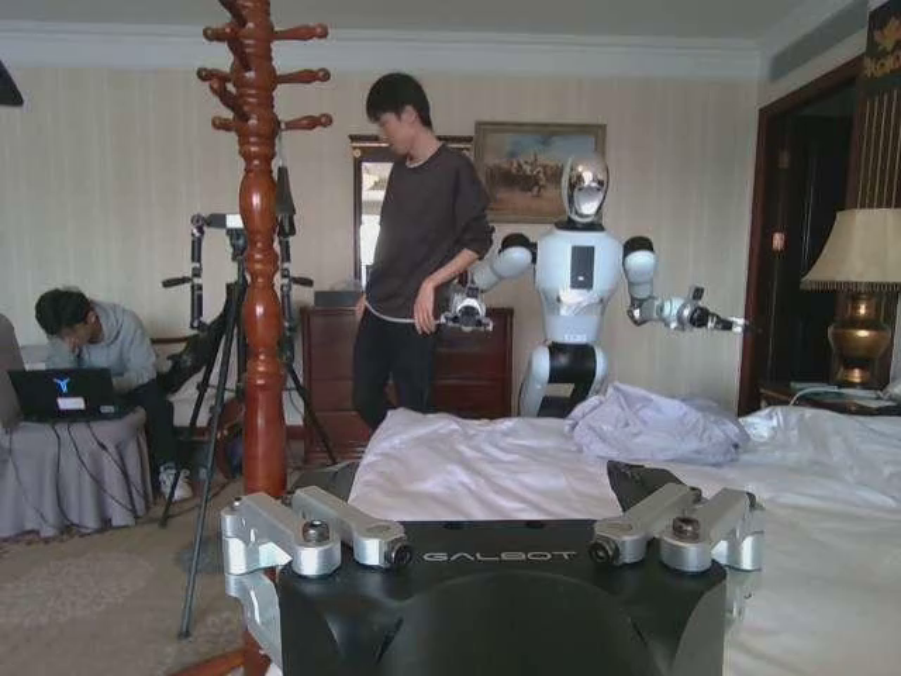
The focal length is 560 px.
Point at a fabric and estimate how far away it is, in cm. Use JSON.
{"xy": [432, 218], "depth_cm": 195.4}
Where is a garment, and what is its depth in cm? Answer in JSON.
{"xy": [389, 348], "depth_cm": 214.5}
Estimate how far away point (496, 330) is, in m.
3.080
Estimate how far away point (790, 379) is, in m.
3.467
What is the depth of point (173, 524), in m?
2.297
